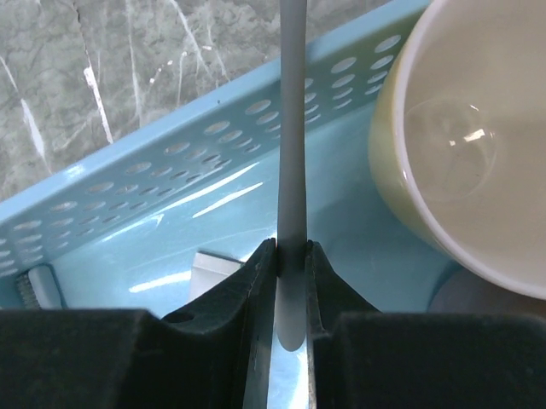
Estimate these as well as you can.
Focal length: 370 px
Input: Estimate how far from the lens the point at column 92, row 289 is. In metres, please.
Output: 0.206
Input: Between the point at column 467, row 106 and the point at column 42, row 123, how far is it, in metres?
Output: 0.219
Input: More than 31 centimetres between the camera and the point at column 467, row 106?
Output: No.
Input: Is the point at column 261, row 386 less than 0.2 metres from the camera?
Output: Yes.
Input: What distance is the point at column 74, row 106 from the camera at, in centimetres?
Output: 20.5
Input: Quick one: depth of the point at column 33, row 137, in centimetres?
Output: 20.9
